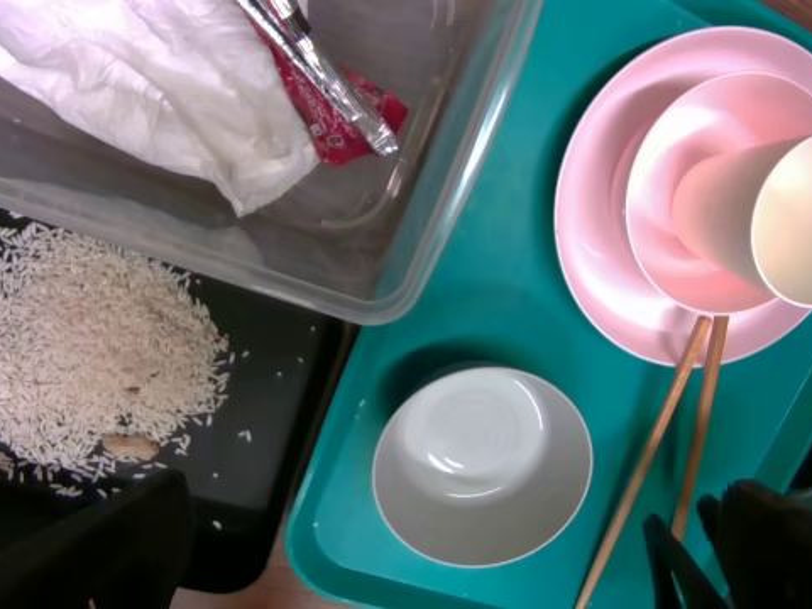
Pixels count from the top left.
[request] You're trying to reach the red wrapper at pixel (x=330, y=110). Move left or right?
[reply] Left.
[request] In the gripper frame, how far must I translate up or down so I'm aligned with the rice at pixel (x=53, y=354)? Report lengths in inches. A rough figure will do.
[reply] Down by 3 inches.
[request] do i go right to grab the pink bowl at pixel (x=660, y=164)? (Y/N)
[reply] Y.
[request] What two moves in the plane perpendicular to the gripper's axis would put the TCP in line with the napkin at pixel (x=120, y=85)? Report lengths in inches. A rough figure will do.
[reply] Left by 6 inches, up by 2 inches.
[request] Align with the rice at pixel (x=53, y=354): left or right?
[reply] Left.
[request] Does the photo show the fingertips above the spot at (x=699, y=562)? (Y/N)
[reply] Y.
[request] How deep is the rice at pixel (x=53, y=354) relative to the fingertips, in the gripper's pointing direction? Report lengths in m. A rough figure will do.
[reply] 0.18 metres.
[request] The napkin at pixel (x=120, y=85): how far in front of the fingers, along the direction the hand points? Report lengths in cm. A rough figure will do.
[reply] 18 centimetres.
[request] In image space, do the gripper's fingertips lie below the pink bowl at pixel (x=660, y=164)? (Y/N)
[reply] Y.
